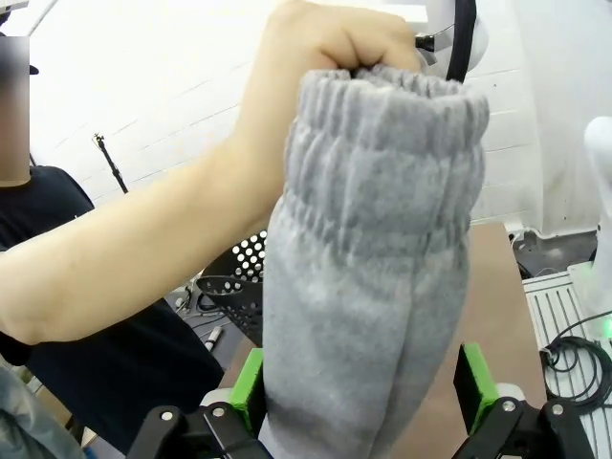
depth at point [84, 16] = 164.9 centimeters
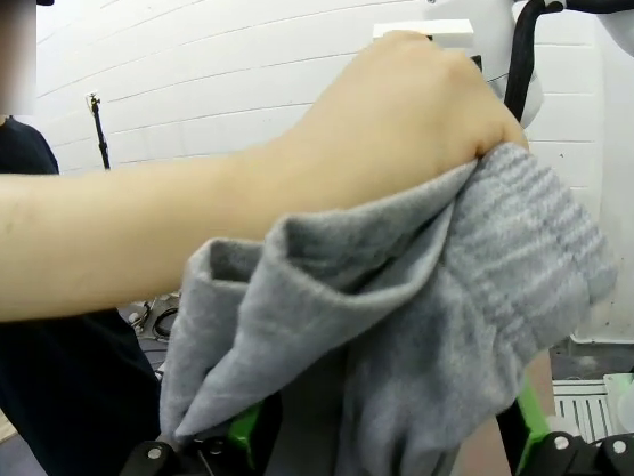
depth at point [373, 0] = 155.9 centimeters
